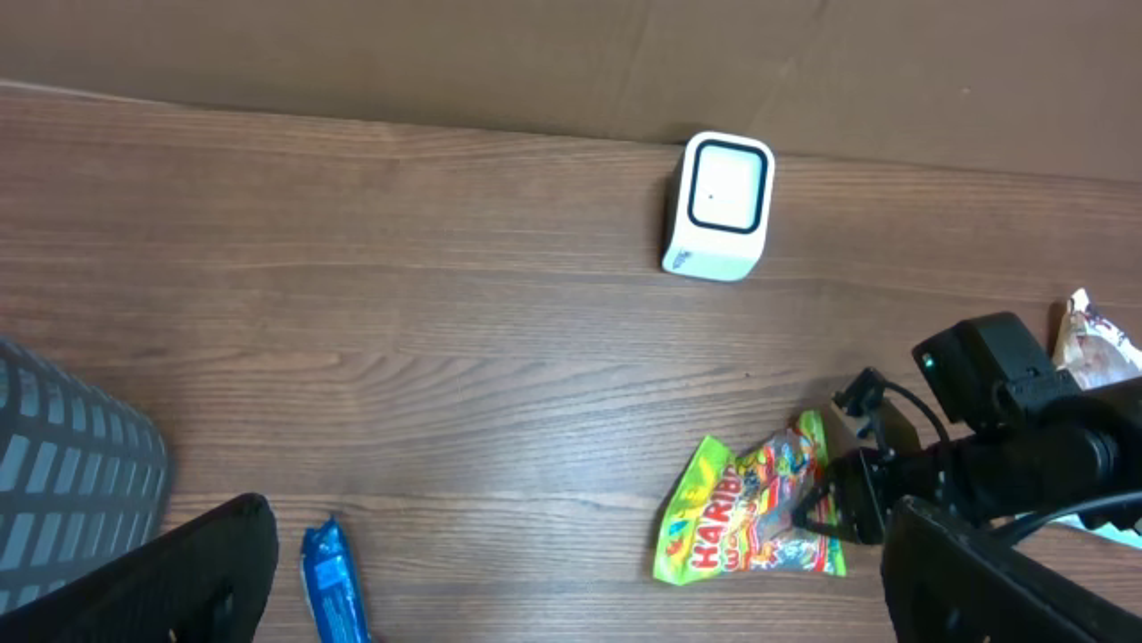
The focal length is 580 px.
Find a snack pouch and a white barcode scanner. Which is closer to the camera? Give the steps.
Snack pouch: pixel (727, 533), depth ~ 49.6 cm
White barcode scanner: pixel (727, 167), depth ~ 55.1 cm
Comparison: 49.6 < 55.1
Closer: snack pouch
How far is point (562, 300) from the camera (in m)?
0.571
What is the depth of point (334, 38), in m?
0.522
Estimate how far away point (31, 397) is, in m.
0.300
